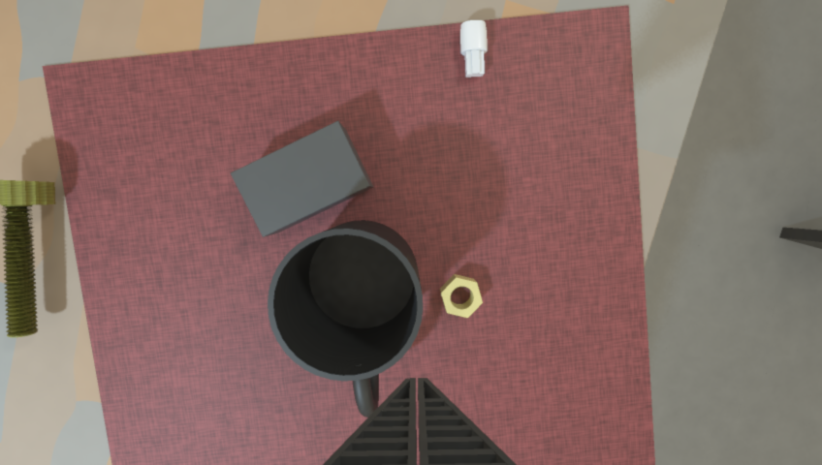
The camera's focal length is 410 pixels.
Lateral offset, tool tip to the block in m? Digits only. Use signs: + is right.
-0.07
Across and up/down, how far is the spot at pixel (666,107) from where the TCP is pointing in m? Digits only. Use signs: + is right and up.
(+0.18, +0.12)
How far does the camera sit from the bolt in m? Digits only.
0.27
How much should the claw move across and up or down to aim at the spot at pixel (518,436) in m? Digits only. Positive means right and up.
(+0.08, -0.12)
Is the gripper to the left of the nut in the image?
Yes
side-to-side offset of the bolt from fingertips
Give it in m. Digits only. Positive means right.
-0.26
